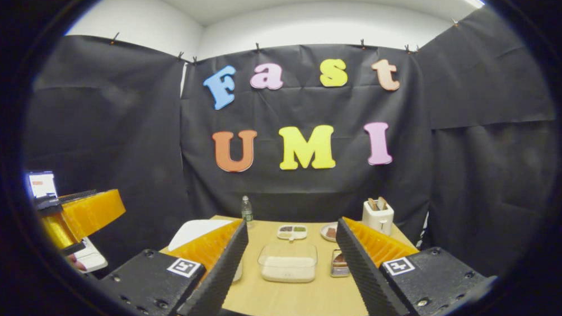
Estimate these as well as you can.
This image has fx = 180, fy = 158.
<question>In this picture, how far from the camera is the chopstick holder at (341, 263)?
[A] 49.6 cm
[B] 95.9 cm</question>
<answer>A</answer>
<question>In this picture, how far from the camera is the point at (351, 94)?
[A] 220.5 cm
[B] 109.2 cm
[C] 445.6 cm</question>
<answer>B</answer>
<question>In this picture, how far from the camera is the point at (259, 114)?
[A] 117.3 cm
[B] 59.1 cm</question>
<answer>A</answer>
